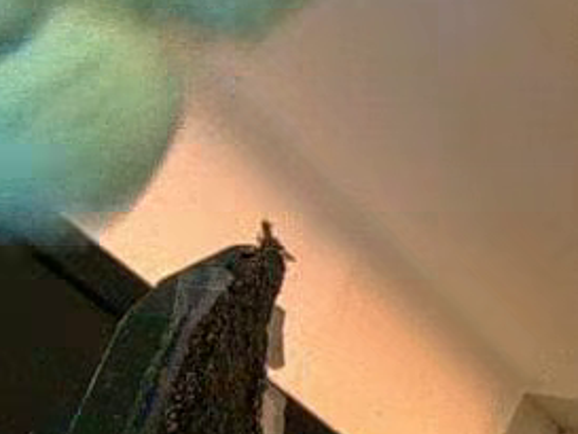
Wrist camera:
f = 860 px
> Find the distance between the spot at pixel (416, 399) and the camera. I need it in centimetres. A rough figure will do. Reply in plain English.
The spot at pixel (416, 399) has a depth from the camera of 91cm.
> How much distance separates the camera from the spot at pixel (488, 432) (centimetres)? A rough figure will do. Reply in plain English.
Along the camera's viewing axis, the spot at pixel (488, 432) is 88cm out.
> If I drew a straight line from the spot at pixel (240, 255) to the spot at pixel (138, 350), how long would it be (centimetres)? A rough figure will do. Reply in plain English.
The segment joining the spot at pixel (240, 255) and the spot at pixel (138, 350) has a length of 2cm.
